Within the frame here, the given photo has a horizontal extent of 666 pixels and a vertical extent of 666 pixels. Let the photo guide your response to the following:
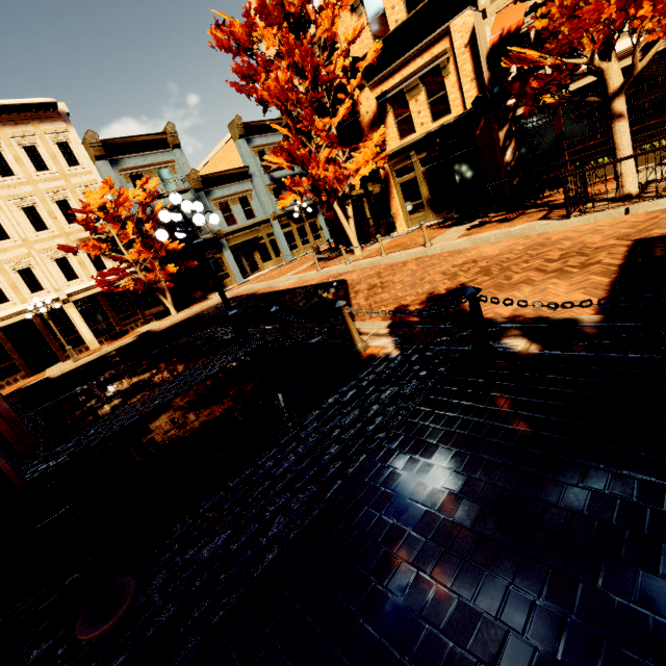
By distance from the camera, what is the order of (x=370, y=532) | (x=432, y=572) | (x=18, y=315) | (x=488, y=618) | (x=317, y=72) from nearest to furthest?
(x=488, y=618)
(x=432, y=572)
(x=370, y=532)
(x=317, y=72)
(x=18, y=315)

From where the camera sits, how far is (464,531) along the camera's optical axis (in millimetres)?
2104

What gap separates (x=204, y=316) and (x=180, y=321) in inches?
117

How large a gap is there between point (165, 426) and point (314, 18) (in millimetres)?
16722

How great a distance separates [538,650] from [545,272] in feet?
19.1

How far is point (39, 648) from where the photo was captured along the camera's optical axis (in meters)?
2.41

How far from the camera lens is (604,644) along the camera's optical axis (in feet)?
4.75

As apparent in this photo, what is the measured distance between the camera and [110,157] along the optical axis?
68.3 ft

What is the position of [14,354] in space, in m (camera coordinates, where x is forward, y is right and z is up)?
(18.19, -17.42, -1.17)

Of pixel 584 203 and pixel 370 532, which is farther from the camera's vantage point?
pixel 584 203

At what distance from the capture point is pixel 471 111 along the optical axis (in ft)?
43.7

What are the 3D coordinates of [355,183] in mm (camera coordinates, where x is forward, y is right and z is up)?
(14180, 953, 6359)

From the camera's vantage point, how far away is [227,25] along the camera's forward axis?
12.1m

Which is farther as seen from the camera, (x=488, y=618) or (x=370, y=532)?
(x=370, y=532)

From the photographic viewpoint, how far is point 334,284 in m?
12.1

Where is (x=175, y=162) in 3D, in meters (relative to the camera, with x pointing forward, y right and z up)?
(23.06, -10.92, 11.78)

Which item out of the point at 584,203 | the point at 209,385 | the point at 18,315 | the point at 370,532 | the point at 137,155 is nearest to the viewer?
the point at 370,532

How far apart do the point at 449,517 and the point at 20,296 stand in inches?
957

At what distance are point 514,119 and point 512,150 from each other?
1.10m

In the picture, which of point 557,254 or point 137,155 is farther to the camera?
point 137,155

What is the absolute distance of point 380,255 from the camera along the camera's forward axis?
13633 millimetres

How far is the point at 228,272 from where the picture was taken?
25.8 meters

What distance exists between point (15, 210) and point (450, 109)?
906 inches
